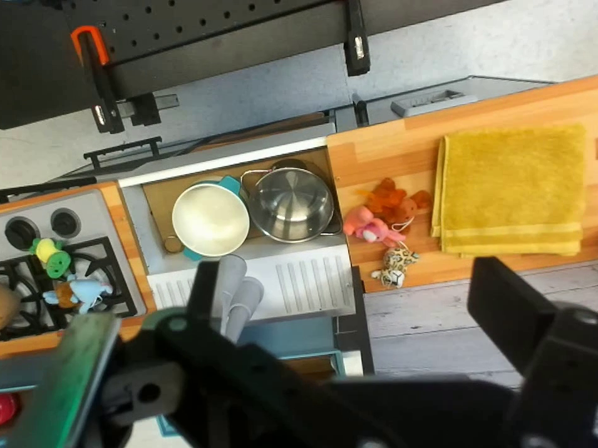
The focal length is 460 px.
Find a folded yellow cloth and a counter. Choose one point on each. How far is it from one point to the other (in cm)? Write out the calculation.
Folded yellow cloth: at (512, 184), depth ≈ 59.9 cm
Counter: at (397, 147), depth ≈ 62.5 cm
Difference across the image ≈ 15.1 cm
Depth difference = 62.5 - 59.9 = 2.6 cm
Total distance = √(difference across the image² + depth difference²) = √(15.1² + 2.6²) = 15.3 cm
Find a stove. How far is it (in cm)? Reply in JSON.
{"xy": [44, 224], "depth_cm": 72.4}
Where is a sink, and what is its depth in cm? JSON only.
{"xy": [142, 219], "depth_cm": 75.1}
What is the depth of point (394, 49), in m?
1.122
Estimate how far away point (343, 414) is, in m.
0.075
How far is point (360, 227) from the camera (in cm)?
63.1
